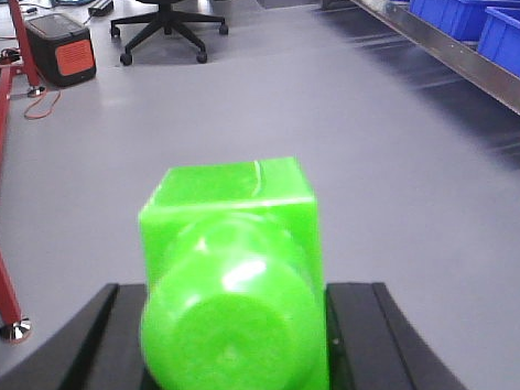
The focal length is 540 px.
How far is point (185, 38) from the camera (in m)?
2.929
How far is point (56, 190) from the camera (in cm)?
187.8
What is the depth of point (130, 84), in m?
2.510
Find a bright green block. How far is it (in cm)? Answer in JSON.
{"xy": [235, 348], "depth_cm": 8.0}
